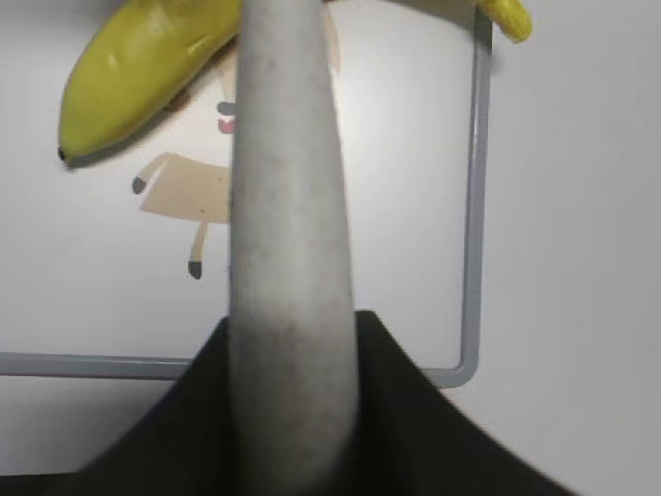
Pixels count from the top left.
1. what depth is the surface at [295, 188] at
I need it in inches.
Roughly 3.5 inches.
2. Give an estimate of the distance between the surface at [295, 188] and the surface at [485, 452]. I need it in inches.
About 1.6 inches apart.
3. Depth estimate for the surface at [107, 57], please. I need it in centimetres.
21.3 centimetres.
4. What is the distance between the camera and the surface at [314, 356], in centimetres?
That's 8.6 centimetres.
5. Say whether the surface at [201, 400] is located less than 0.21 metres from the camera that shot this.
yes
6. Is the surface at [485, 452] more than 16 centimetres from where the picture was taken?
no
